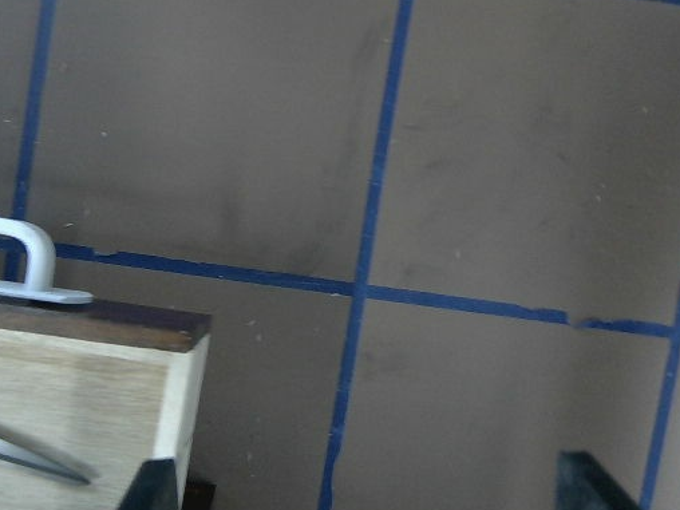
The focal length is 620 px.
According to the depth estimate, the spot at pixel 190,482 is 454 mm from the camera.
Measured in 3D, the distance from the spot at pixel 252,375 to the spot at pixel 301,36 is 244 mm.
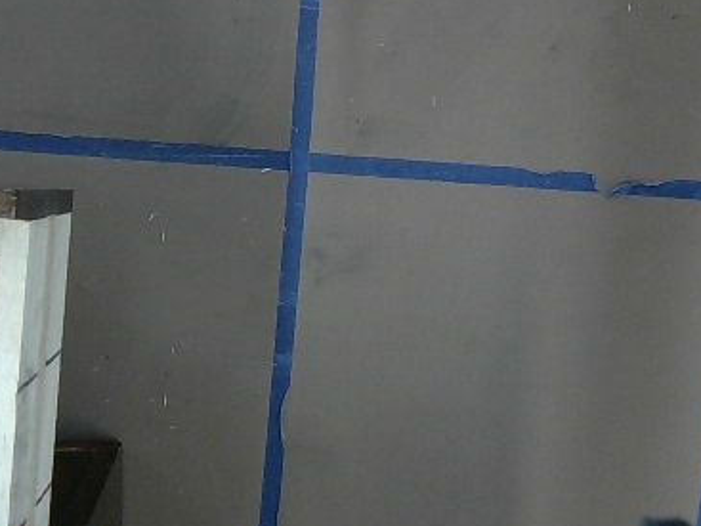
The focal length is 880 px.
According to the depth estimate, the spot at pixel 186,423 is 473 mm from the camera.
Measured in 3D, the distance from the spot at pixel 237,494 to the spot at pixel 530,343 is 177 mm.
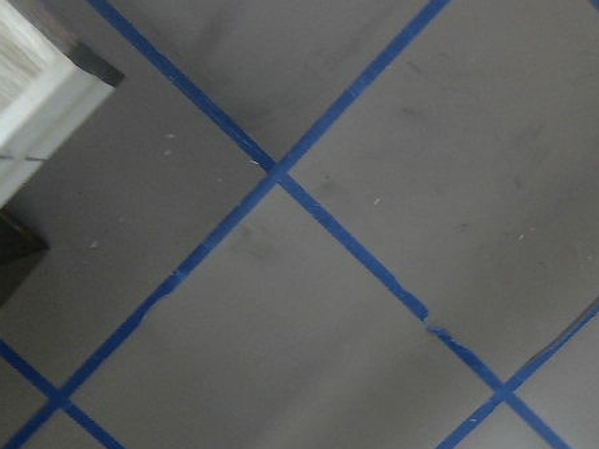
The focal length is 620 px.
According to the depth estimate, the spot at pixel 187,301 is 469 mm from the camera.
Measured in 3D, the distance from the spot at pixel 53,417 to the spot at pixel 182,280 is 150 mm.
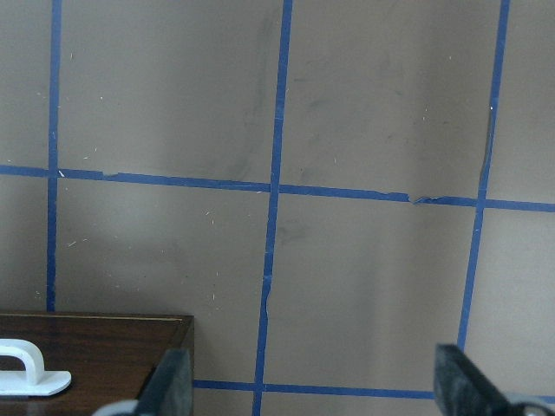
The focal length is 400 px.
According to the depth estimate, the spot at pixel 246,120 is 445 mm from the camera.
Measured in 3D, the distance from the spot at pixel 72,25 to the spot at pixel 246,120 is 210 mm.
